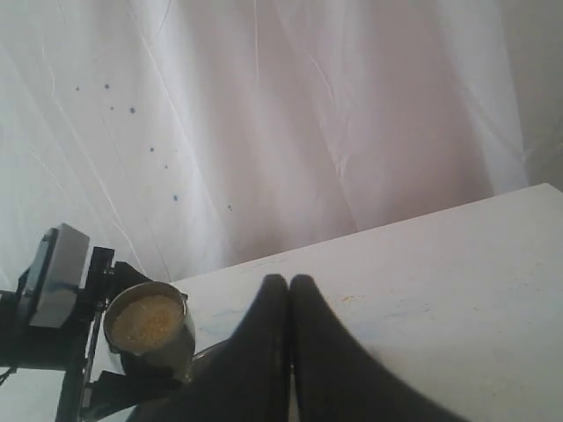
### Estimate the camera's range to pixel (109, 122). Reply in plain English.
Around 850 mm.

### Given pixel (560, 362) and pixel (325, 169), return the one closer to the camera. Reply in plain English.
Pixel (560, 362) is closest.

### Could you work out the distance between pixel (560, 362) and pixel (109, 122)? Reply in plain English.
I get 797 mm.

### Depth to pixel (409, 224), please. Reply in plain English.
I'd estimate 709 mm.

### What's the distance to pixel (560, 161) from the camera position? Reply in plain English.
Close to 725 mm.

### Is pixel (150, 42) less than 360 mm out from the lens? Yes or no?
no

